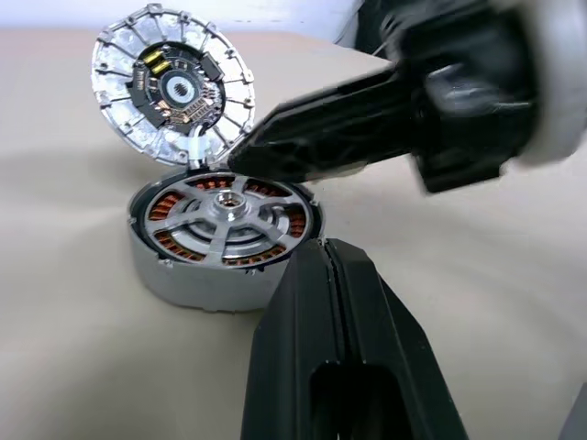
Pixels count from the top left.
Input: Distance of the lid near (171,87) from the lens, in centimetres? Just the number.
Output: 20.2
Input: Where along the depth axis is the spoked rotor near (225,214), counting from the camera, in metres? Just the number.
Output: 0.169
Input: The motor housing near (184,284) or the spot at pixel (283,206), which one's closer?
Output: motor housing near (184,284)
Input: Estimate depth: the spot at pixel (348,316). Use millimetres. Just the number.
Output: 64
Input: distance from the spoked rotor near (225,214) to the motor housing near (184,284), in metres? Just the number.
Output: 0.037
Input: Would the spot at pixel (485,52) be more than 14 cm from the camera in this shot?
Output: no
